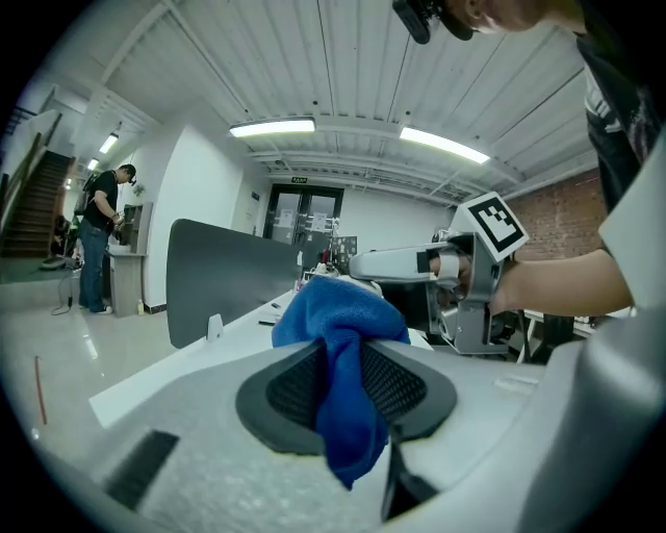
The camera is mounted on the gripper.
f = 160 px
Input: What depth does the camera see point (x=399, y=218) at, in metres?
Output: 3.54 metres
Input: Report the depth value at the crumpled blue terry cloth at (x=348, y=344). Answer in metres.
Output: 0.09 metres
Input: Could you estimate how far point (x=375, y=142) is from the camera, in metres?
Output: 2.15 metres
Input: Can you tell me whether point (x=248, y=161) or point (x=382, y=377) is closer to the camera?
Output: point (x=382, y=377)
